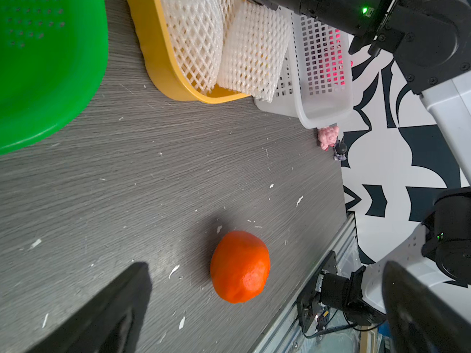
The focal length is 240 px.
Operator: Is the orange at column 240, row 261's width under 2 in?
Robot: No.
